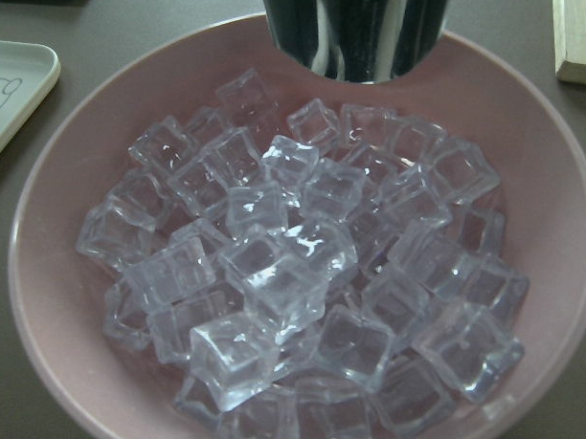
**What's the z-distance of point 118,168 from the camera? Measure in cm.**
23.2

**which one is more distant point 119,340 or point 235,119**
point 235,119

**i need the depth for point 274,92
Measure in cm.**
24.4

**distance point 118,168 and point 78,315
Measure in cm.**
7.9

**What's the camera's distance to point 78,315? Measure in cm.**
19.2

**Estimate how far from the lens point 136,115 is. Measure in cm.**
23.3

**At what distance from the camera does point 124,356 appear? Measure in cm.**
19.3

